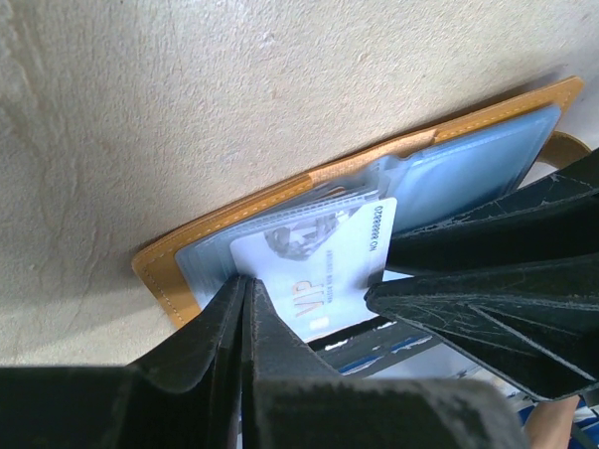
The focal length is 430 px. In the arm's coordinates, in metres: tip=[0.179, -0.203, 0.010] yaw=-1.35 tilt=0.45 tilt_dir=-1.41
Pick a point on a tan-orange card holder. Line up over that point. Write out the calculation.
Tan-orange card holder: at (154, 260)
Spot straight below the gripper: (236, 267)
Gap right in the image ≈ -0.026 m
Gap up in the image ≈ 0.026 m
Image right, in the arm's axes = (cos(yaw), sin(yaw)) = (cos(-1.35), sin(-1.35)) = (0.219, -0.976)
Image up, in the arm's axes = (-sin(yaw), cos(yaw)) = (0.976, 0.219)
Move = gap right · image right + gap up · image up = -0.026 · (0.219, -0.976) + 0.026 · (0.976, 0.219) = (0.020, 0.031) m
New position = tip + move = (0.179, -0.203) + (0.020, 0.031) = (0.199, -0.172) m
Length of the move = √(0.020² + 0.031²) = 0.037 m
Lined up to begin with (within 0.02 m)? 0.037 ≥ 0.02, so no
